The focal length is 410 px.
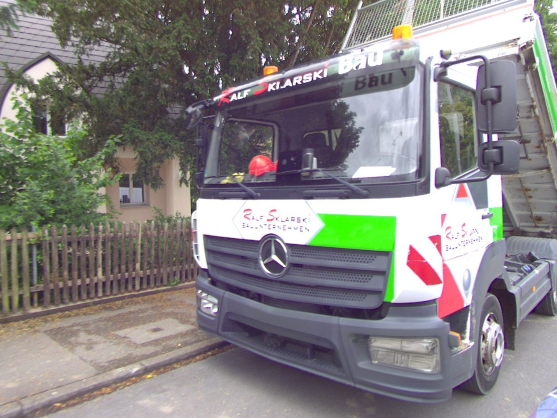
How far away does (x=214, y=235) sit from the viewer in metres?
3.59

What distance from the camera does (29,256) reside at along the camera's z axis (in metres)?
4.71

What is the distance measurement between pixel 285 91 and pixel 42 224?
3786 mm

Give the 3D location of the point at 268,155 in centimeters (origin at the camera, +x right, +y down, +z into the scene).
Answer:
(-8, -43, 339)

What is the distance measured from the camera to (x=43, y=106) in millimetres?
7311

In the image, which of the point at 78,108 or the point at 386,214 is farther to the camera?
the point at 78,108

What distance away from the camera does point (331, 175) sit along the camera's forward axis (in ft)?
9.48

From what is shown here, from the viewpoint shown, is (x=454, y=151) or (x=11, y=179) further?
(x=11, y=179)

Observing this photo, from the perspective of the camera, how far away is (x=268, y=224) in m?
3.12

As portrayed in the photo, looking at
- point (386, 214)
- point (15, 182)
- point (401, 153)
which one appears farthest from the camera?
point (15, 182)

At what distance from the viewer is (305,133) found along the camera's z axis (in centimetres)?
478

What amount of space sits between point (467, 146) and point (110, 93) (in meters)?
7.00

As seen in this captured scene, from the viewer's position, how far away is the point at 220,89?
375 centimetres

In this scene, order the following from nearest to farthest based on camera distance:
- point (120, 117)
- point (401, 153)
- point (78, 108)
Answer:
1. point (401, 153)
2. point (78, 108)
3. point (120, 117)

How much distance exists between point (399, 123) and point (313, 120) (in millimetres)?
1578

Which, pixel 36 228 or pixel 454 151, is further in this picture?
pixel 36 228

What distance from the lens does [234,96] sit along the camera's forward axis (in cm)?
345

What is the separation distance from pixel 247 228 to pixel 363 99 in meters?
1.95

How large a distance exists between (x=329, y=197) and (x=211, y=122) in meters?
1.60

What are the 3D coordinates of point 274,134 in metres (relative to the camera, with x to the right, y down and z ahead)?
(-0.04, -0.82, 4.70)

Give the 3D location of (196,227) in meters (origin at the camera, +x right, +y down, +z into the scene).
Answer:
(-0.78, 0.17, 3.82)

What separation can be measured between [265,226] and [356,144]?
5.28 feet

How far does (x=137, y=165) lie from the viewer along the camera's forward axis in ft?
21.7
